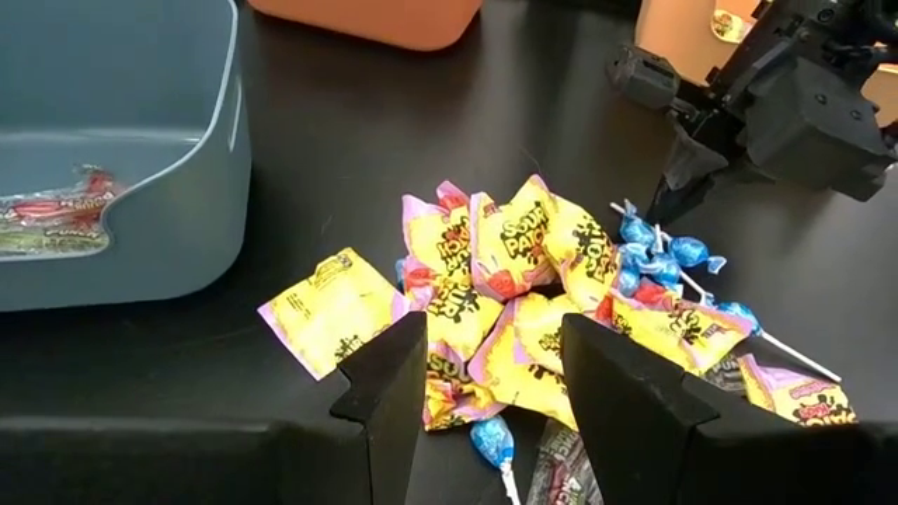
From the camera's view, relative to the thin white lollipop stick seen at 768,337, the blue-grey bin seen at 122,91 is on the left.
Vertical direction of the thin white lollipop stick seen at 768,337 from the blue-grey bin seen at 122,91 in the frame: down
Of the two objects the yellow packet seen at 334,310 and the blue-wrapped lollipop seen at 688,247, the closer one to the fingertips is the yellow packet.
